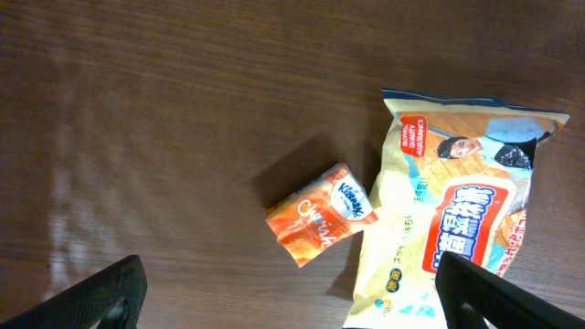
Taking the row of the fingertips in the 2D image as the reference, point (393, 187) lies above it.
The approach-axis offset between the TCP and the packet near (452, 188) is 0.12 m.
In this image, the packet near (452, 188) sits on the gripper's right.
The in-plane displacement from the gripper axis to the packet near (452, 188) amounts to 0.12 m to the right and 0.04 m down.
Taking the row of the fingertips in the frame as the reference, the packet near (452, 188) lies above it.
